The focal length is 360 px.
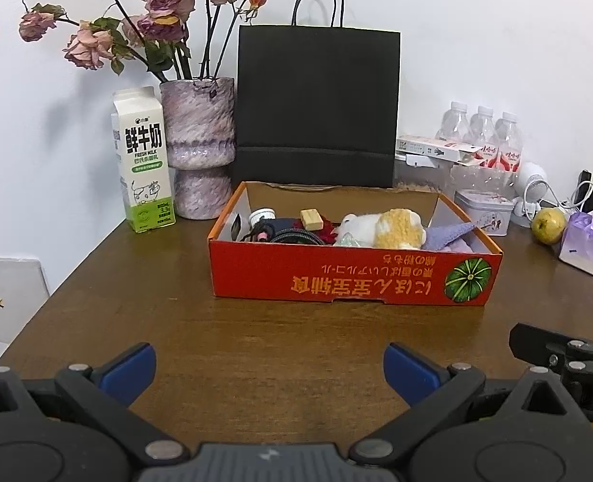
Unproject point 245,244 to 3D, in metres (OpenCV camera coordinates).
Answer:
(-0.050, 0.004, 0.353)

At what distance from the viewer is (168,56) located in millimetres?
482

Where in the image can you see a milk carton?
(143,165)

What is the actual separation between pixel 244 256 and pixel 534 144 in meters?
0.685

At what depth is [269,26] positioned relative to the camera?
47.6cm

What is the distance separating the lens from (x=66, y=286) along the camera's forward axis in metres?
0.389

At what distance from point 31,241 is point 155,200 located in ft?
1.593

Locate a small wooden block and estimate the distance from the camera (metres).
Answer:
(310,217), 0.437 metres

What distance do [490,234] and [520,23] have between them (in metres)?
0.459

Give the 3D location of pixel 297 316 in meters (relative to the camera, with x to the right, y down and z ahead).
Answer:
(0.001, 0.077, 0.361)

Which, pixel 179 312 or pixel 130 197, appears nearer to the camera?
pixel 179 312

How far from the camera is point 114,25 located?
441 mm

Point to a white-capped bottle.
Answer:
(262, 214)

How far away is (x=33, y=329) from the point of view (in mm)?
306

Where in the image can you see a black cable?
[296,237]

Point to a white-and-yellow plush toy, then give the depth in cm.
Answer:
(387,228), 40.9 cm

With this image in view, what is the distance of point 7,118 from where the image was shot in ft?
1.951

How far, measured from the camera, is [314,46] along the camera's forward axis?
0.486 meters

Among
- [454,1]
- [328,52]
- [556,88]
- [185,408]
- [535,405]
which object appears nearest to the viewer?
[535,405]

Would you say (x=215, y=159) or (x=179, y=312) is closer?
(x=179, y=312)

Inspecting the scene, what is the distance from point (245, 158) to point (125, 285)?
10.70 inches

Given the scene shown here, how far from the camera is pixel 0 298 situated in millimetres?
790

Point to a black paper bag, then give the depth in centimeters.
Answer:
(315, 105), 52.2 centimeters
